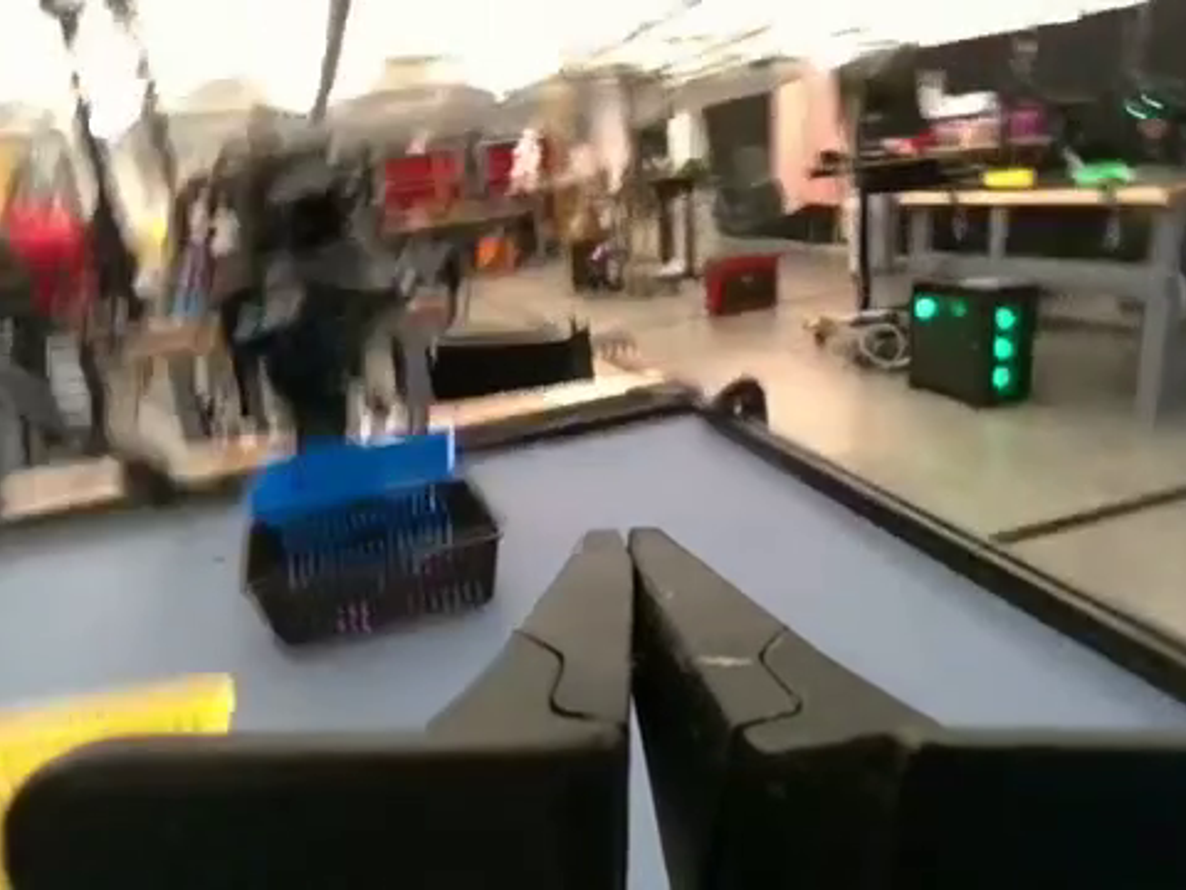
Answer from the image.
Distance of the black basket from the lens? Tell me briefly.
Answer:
Maybe 18.1 inches.
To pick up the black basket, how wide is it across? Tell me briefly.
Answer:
I'd say 5.6 inches.
